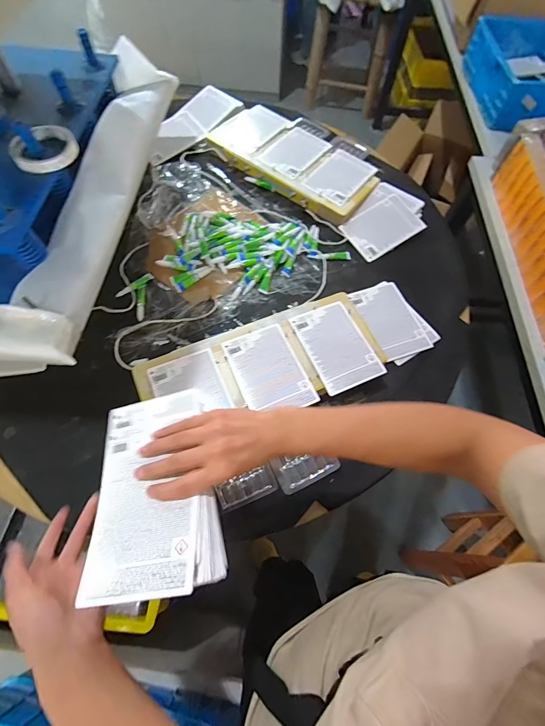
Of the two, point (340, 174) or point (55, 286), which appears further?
point (340, 174)

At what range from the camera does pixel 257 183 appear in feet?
2.824

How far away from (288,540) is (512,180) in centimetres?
121.8

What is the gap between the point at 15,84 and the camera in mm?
603

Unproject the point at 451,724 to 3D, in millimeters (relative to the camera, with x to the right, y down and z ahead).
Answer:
(101, 205, 198)

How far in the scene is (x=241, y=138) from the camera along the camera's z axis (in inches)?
34.90

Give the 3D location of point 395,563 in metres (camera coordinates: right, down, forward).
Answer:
(0.438, 0.717, 1.247)

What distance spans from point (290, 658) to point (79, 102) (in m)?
0.875

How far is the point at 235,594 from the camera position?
106.0 centimetres

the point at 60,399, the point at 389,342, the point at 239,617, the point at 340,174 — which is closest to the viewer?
the point at 60,399

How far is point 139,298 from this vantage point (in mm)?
696

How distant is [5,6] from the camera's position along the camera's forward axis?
0.356 metres

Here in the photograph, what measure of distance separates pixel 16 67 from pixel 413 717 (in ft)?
3.214

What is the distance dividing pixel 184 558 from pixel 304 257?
0.635 m

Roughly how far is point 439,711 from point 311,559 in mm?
1078

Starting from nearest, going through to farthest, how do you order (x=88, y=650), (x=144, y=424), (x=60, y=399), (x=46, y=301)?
(x=88, y=650) → (x=144, y=424) → (x=46, y=301) → (x=60, y=399)

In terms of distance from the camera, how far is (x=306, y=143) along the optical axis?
0.876 metres

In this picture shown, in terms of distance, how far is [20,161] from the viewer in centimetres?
52.4

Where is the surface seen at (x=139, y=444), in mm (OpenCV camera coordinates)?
(-145, 89, 381)

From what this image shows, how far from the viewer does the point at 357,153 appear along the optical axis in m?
0.925

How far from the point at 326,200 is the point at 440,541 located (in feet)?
3.933

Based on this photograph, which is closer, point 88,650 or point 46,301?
point 88,650
